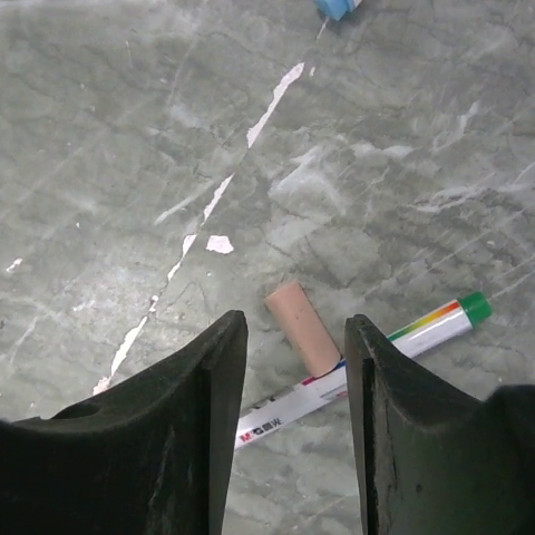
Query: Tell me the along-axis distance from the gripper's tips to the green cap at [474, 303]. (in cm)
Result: 0.6
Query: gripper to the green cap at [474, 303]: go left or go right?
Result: right
